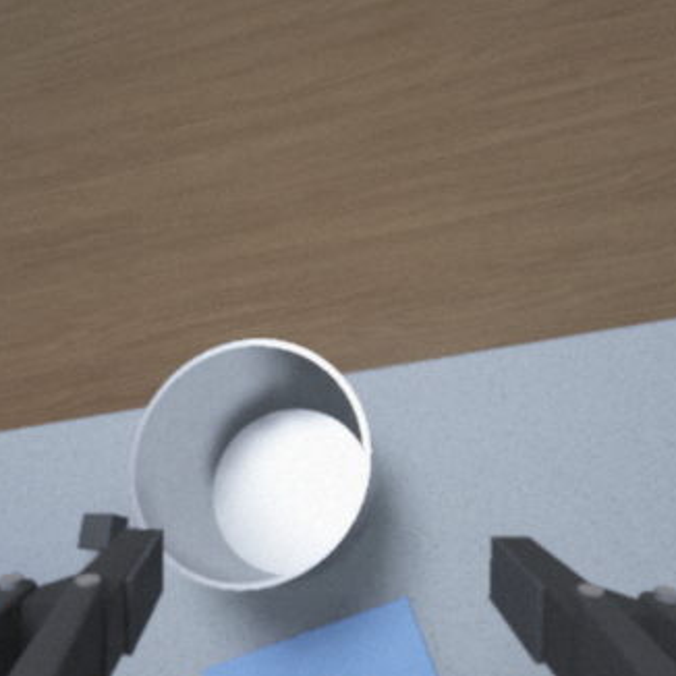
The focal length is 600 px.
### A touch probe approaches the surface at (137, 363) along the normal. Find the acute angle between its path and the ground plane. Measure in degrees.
90

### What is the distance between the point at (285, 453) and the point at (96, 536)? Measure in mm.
109

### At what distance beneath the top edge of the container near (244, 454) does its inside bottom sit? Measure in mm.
81

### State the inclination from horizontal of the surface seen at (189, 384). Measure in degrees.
89

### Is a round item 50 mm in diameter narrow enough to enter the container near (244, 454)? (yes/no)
Yes

